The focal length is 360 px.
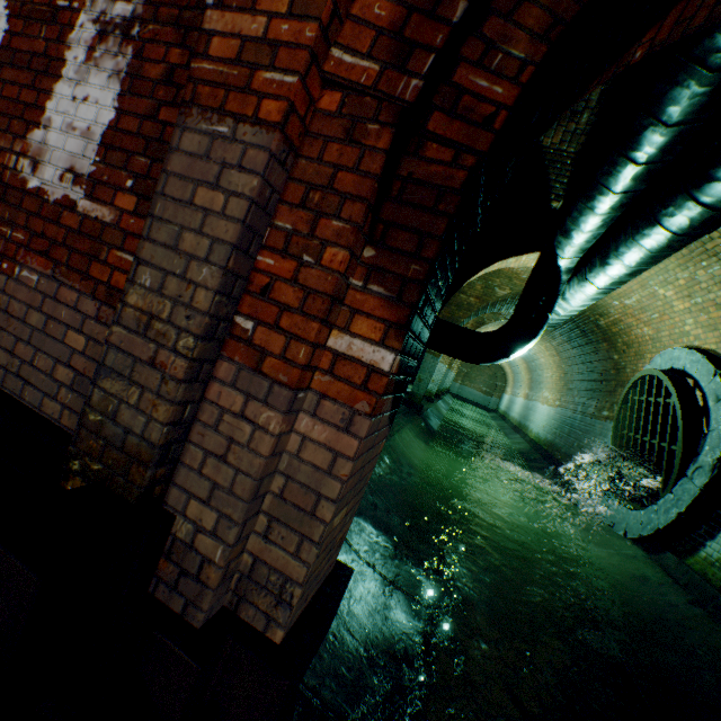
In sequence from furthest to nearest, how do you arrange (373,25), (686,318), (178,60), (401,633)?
(686,318) > (401,633) > (178,60) > (373,25)

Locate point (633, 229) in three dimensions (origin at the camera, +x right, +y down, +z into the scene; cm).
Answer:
(289, -139, 382)

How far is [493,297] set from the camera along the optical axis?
33.2ft

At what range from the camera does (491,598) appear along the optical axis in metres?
3.54

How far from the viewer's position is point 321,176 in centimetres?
138

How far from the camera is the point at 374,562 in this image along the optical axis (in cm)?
303

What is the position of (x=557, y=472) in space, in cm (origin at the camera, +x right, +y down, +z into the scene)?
(572, 326, 1049)

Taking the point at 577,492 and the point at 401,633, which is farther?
the point at 577,492

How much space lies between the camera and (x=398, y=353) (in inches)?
55.9

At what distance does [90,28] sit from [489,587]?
5275mm

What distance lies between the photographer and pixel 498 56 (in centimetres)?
134

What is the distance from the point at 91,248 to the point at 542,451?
14.5m

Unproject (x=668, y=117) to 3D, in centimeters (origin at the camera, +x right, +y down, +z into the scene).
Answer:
(228, -179, 266)

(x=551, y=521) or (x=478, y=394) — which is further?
(x=478, y=394)

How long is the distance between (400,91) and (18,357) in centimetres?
226

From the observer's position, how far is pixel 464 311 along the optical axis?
10.8 m

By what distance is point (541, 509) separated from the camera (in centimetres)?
705

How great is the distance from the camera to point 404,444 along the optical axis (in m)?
6.90

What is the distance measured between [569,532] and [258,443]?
6818 mm

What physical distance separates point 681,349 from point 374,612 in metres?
6.74

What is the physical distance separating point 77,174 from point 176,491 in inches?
67.6

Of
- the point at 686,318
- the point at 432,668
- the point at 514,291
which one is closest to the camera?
the point at 432,668

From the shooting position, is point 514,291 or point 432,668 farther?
point 514,291
